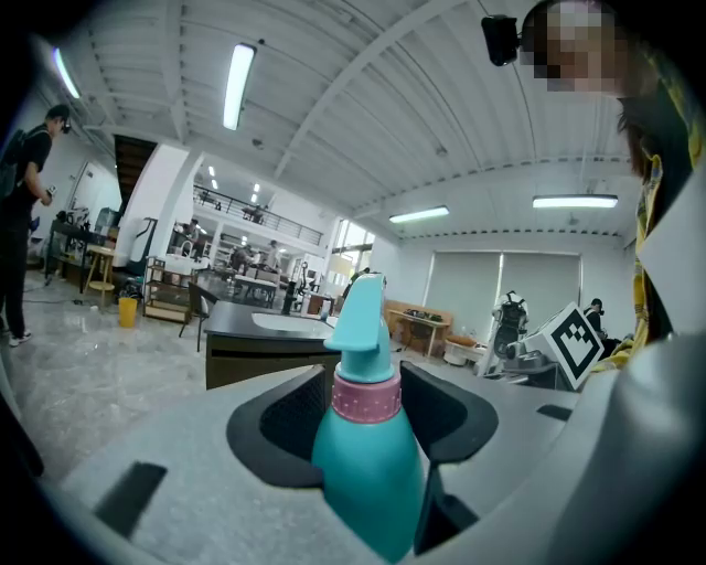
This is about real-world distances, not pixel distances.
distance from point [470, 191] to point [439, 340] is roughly 301.9 cm
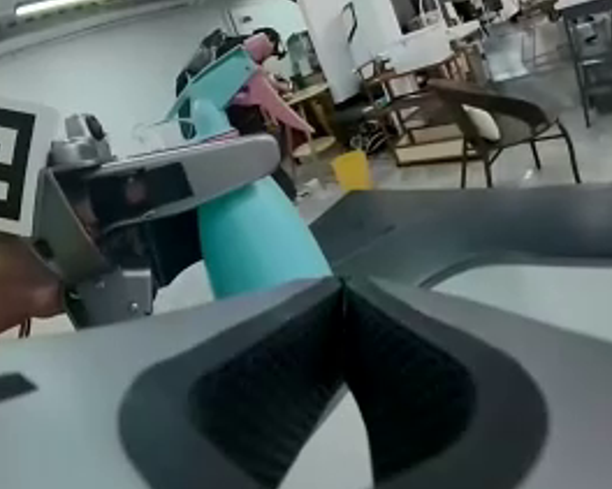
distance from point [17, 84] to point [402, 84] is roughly 468.0 cm
